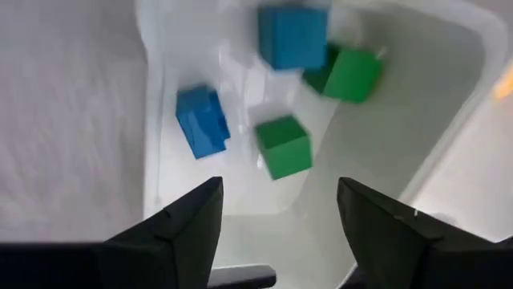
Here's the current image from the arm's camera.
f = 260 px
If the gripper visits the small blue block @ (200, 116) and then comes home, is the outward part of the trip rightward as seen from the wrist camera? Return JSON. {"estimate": "no"}
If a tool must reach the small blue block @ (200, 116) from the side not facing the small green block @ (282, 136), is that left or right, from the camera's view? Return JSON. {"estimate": "left"}
